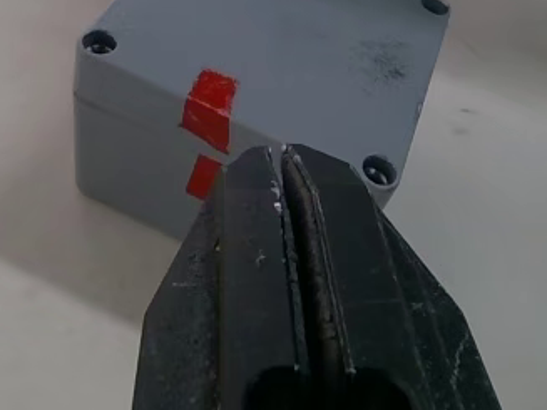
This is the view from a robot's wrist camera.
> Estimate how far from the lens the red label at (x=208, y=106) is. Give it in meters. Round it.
0.14
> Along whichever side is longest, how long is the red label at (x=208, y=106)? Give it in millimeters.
15
